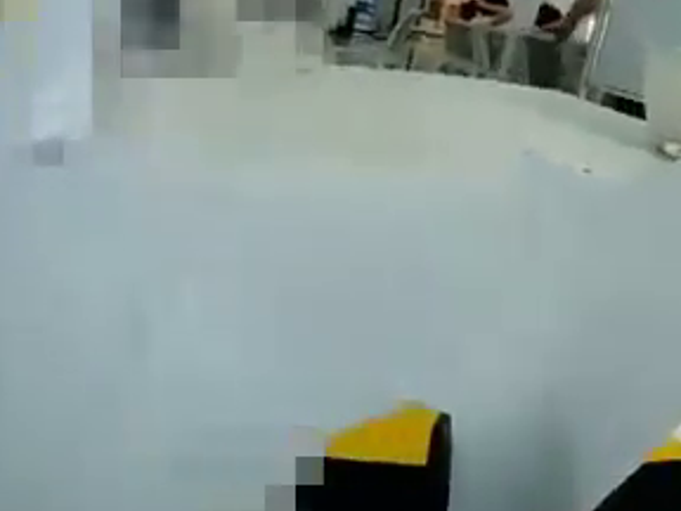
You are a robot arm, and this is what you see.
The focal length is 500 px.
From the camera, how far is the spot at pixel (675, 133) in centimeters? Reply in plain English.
It's about 54.3 centimeters away.

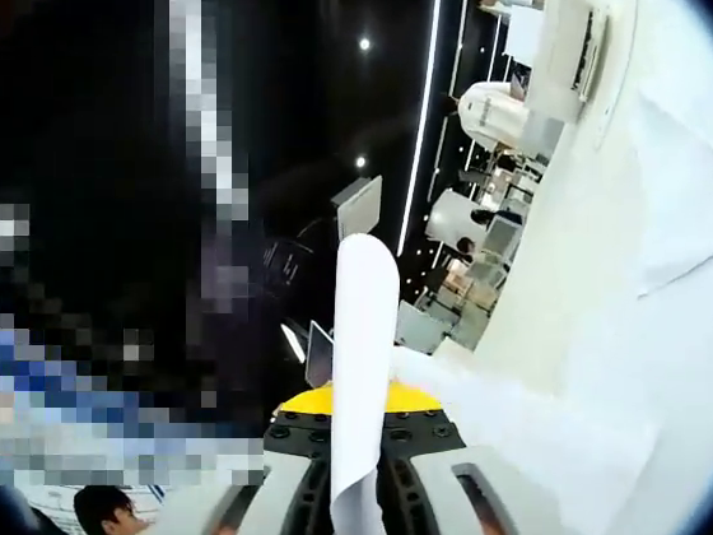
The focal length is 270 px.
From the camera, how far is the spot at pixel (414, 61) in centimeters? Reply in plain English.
It's about 290.0 centimeters away.

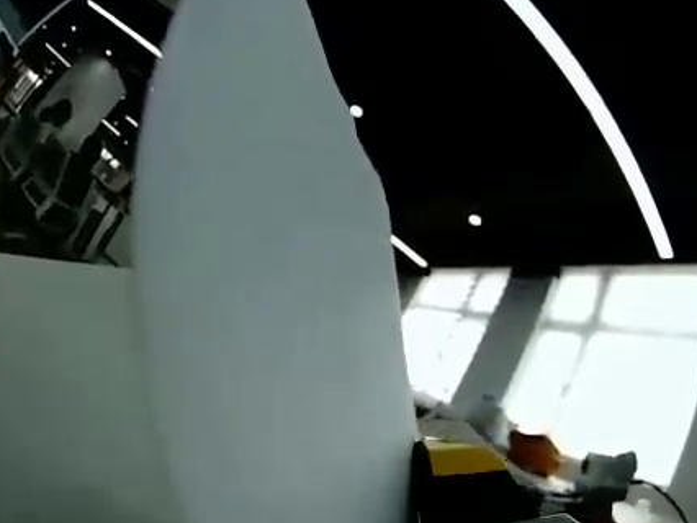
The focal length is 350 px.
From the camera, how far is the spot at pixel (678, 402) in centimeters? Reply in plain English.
It's about 135.4 centimeters away.

